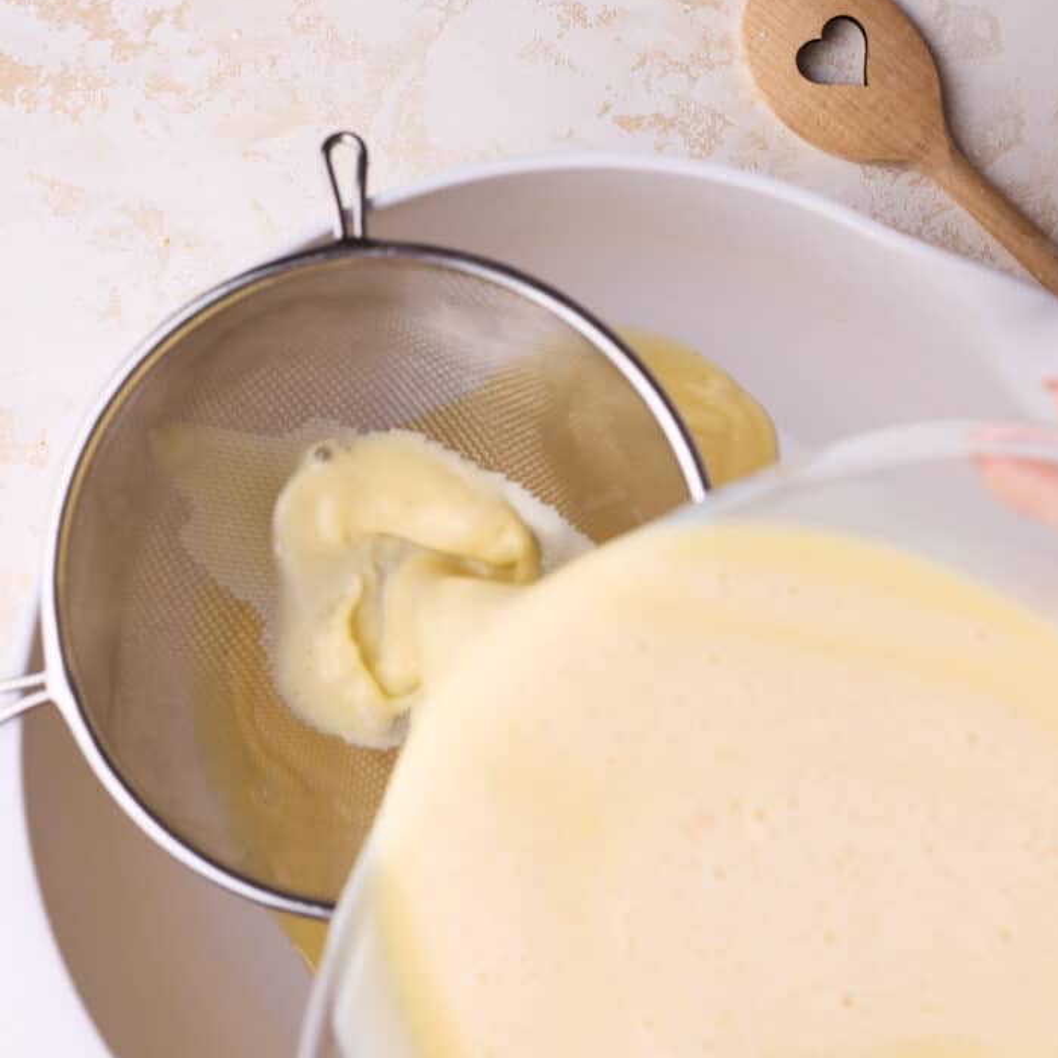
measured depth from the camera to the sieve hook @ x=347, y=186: 71 cm
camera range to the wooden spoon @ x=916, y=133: 70 cm
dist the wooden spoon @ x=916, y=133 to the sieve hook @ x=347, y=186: 17 cm
